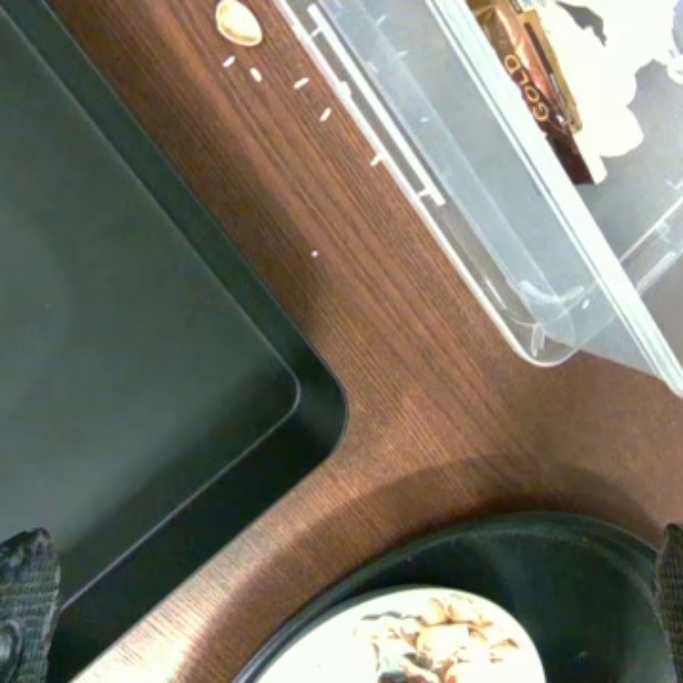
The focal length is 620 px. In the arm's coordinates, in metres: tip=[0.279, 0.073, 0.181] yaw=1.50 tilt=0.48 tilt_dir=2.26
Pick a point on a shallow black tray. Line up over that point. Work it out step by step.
Shallow black tray: at (38, 367)
Going straight down, the gripper lands at: (208, 365)
Error right in the picture ≈ -0.067 m
Error up in the picture ≈ 0.002 m
Picture right, in the arm's axes = (cos(yaw), sin(yaw)) = (cos(1.50), sin(1.50)) = (0.071, 0.997)
Picture up, in the arm's axes = (-sin(yaw), cos(yaw)) = (-0.997, 0.071)
Move = error right * picture right + error up * picture up = -0.067 * (0.071, 0.997) + 0.002 * (-0.997, 0.071) = (-0.007, -0.067) m
Target = tip + move = (0.279, 0.073) + (-0.007, -0.067) = (0.272, 0.006) m
Distance to move = sqrt((-0.007)^2 + (-0.067)^2) = 0.067 m
Lined up already (within 0.02 m)? 0.067 >= 0.02, so no
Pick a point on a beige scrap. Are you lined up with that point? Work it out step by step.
Beige scrap: at (239, 29)
Going straight down, the gripper lands at: (208, 365)
Error right in the picture ≈ 0.016 m
Error up in the picture ≈ 0.141 m
Picture right, in the arm's axes = (cos(yaw), sin(yaw)) = (cos(1.50), sin(1.50)) = (0.071, 0.997)
Picture up, in the arm's axes = (-sin(yaw), cos(yaw)) = (-0.997, 0.071)
Move = error right * picture right + error up * picture up = 0.016 * (0.071, 0.997) + 0.141 * (-0.997, 0.071) = (-0.139, 0.026) m
Target = tip + move = (0.279, 0.073) + (-0.139, 0.026) = (0.140, 0.099) m
Distance to move = sqrt((-0.139)^2 + 0.026^2) = 0.141 m
Lined up (within 0.02 m)? 0.141 >= 0.02, so no
